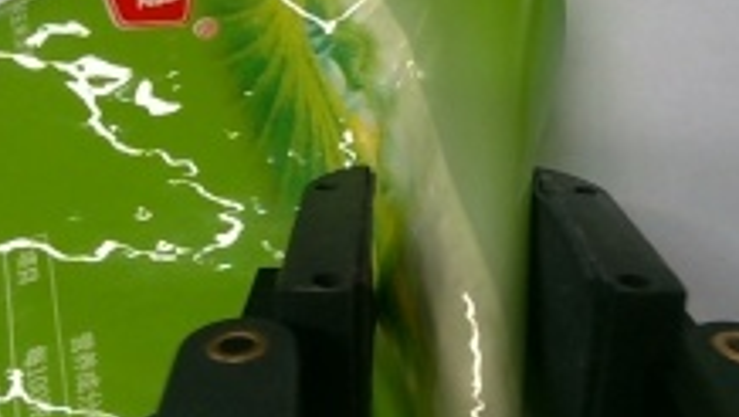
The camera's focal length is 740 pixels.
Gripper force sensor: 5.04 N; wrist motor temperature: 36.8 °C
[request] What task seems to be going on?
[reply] The gripper seems to be grasping or releasing the edge of a shiny package.
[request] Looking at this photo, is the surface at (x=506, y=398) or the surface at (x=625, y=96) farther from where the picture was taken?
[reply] The surface at (x=625, y=96)
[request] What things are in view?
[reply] A shiny green package and two black gripper fingers.
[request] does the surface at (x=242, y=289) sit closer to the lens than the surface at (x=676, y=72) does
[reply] Yes
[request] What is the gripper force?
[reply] The gripper force is 5.04 N.
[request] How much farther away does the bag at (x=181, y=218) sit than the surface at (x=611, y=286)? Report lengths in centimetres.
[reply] About 4.3 cm
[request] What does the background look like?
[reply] It is a plain, pale grey surface, seen at the right.
